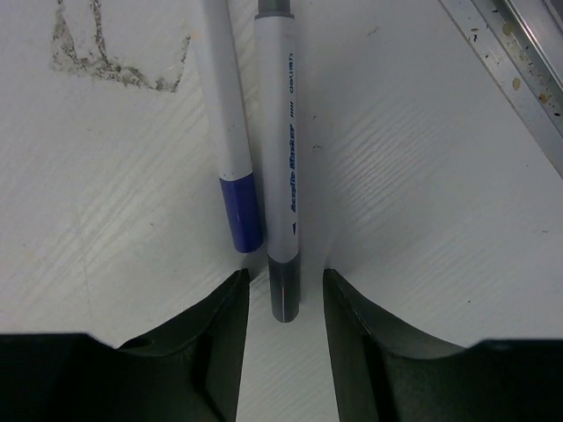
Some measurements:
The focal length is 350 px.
### Distance of the surface at (362, 77) from the lens?
[A] 26.5 centimetres
[B] 5.9 centimetres
[C] 12.5 centimetres
C

### How long would a straight line from the surface at (228, 131) to the surface at (362, 77) be?
[A] 2.6 centimetres
[B] 5.2 centimetres
B

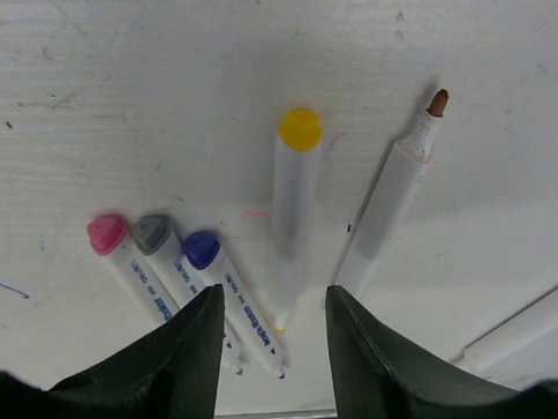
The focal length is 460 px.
### Distance of the surface at (298, 381) from the lens?
[A] 50.2 centimetres
[B] 203.8 centimetres
[C] 24.9 centimetres
[D] 101.2 centimetres
C

### How long would a straight line from the surface at (386, 264) to the surface at (304, 262) be?
[A] 2.2 centimetres
[B] 3.4 centimetres
B

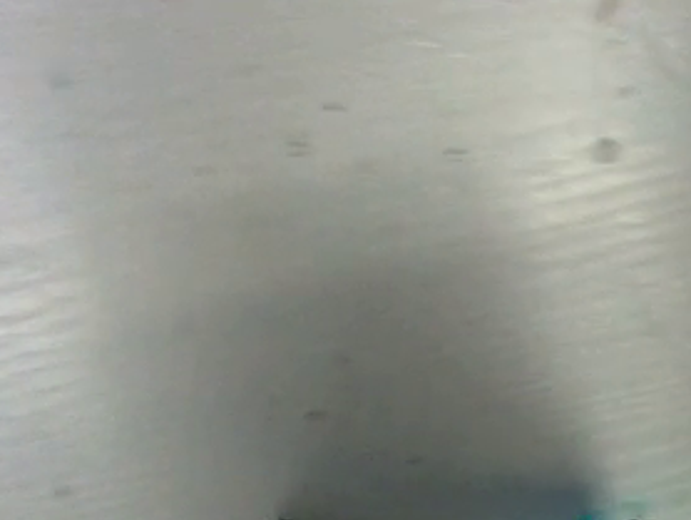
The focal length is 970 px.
### Distance of the surface at (632, 143) from the lens?
[A] 13.5 centimetres
[B] 26.9 centimetres
A

### How long would a straight line from the surface at (632, 143) to the surface at (339, 414) be?
[A] 1.5 centimetres
[B] 2.9 centimetres
[C] 11.6 centimetres
[D] 5.8 centimetres
D

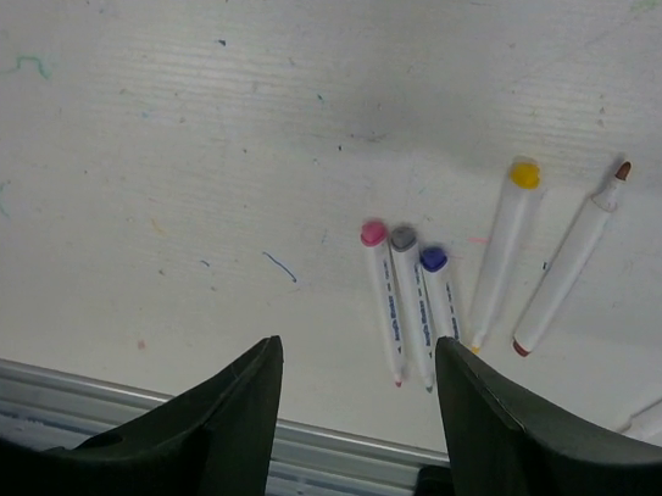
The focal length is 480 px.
### Distance of the surface at (471, 271) from the lens?
[A] 23.8 centimetres
[B] 12.1 centimetres
A

### How long would a straight line from the surface at (290, 283) to the surface at (263, 212) be?
[A] 9.2 centimetres
[B] 1.1 centimetres
[C] 4.6 centimetres
[D] 2.3 centimetres
C

